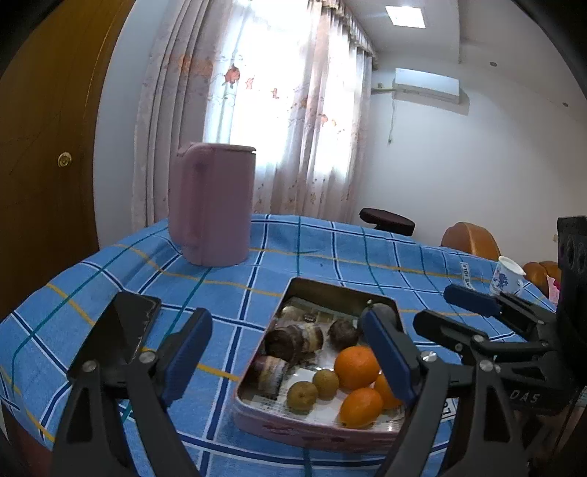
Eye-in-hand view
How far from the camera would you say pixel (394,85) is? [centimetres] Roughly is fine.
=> Roughly 192 cm from the viewpoint.
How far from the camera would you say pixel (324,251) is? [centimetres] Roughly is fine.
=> Roughly 48 cm from the viewpoint.
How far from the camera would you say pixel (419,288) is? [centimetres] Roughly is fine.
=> Roughly 41 cm from the viewpoint.
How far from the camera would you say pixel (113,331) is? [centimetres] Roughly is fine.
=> Roughly 19 cm from the viewpoint.
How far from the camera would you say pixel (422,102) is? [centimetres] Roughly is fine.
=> Roughly 185 cm from the viewpoint.
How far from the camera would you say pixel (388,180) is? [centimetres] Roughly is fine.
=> Roughly 239 cm from the viewpoint.
